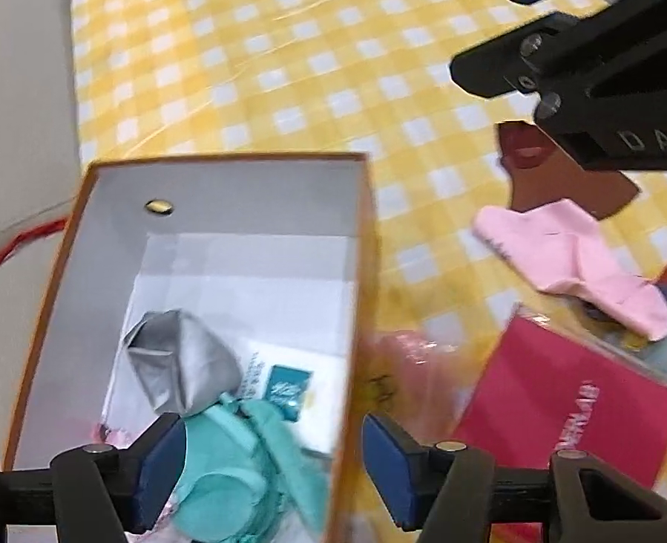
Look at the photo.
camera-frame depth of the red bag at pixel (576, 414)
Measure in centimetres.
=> ~27.1 cm
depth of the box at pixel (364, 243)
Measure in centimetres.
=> ~34.6 cm
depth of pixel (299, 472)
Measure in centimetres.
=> ~34.7 cm
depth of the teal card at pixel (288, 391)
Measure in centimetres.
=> ~38.9 cm
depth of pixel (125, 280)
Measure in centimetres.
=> ~45.2 cm
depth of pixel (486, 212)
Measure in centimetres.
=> ~45.1 cm
